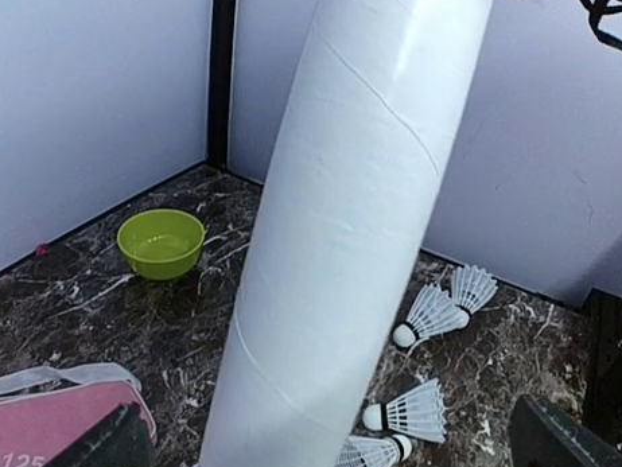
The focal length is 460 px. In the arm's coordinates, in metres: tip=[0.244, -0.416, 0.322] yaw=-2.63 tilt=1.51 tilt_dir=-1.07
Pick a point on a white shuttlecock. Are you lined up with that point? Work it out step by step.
White shuttlecock: pixel (365, 459)
Going straight down, the gripper lands: below the image
Error right in the image: about 0.066 m
Error up in the image: about 0.143 m
Image right, in the arm's axes = (cos(yaw), sin(yaw)) = (cos(-2.63), sin(-2.63)) = (-0.872, -0.490)
Image up, in the arm's axes = (-sin(yaw), cos(yaw)) = (0.490, -0.872)
Move = error right * image right + error up * image up = 0.066 * (-0.872, -0.490) + 0.143 * (0.490, -0.872) = (0.013, -0.157) m
Goal = tip + move = (0.244, -0.416) + (0.013, -0.157) = (0.257, -0.573) m
Length of the move = sqrt(0.013^2 + (-0.157)^2) = 0.158 m
Lined up (within 0.02 m)? 0.158 >= 0.02, so no
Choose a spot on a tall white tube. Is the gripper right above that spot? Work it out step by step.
Tall white tube: pixel (389, 59)
Going straight down, the gripper lands: below the image
Error right in the image: about 0.011 m
Error up in the image: about 0.089 m
Image right, in the arm's axes = (cos(yaw), sin(yaw)) = (cos(-2.63), sin(-2.63)) = (-0.872, -0.490)
Image up, in the arm's axes = (-sin(yaw), cos(yaw)) = (0.490, -0.872)
Move = error right * image right + error up * image up = 0.011 * (-0.872, -0.490) + 0.089 * (0.490, -0.872) = (0.034, -0.083) m
Goal = tip + move = (0.244, -0.416) + (0.034, -0.083) = (0.278, -0.499) m
Length of the move = sqrt(0.034^2 + (-0.083)^2) = 0.090 m
Lined up (within 0.02 m)? 0.090 >= 0.02, so no
